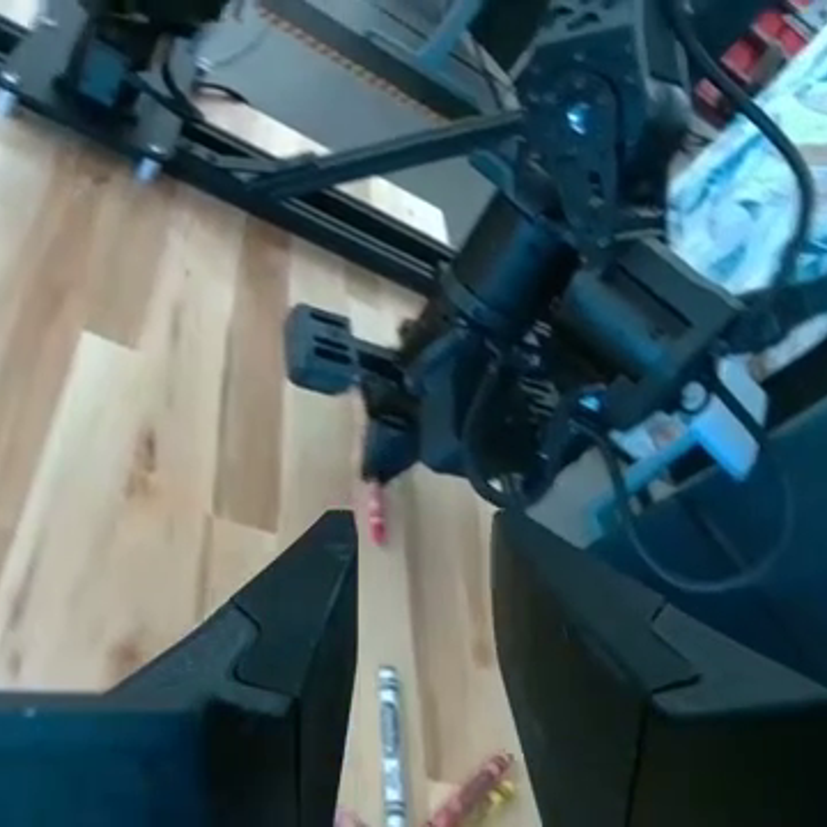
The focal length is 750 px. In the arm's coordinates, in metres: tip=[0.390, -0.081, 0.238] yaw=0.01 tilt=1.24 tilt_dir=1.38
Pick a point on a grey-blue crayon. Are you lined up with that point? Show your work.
Grey-blue crayon: at (391, 724)
Where the gripper would land if lowered straight down: below the image
Gap right in the image ≈ 0.146 m
Gap up in the image ≈ 0.112 m
Image right, in the arm's axes = (cos(yaw), sin(yaw)) = (cos(0.01), sin(0.01)) = (1.000, 0.010)
Image up, in the arm's axes = (-sin(yaw), cos(yaw)) = (-0.010, 1.000)
Move = gap right * image right + gap up * image up = 0.146 * (1.000, 0.010) + 0.112 * (-0.010, 1.000) = (0.145, 0.113) m
Goal = tip + move = (0.390, -0.081) + (0.145, 0.113) = (0.535, 0.032) m
Distance to move = sqrt(0.145^2 + 0.113^2) = 0.184 m
Lined up (within 0.02 m)? 0.184 >= 0.02, so no
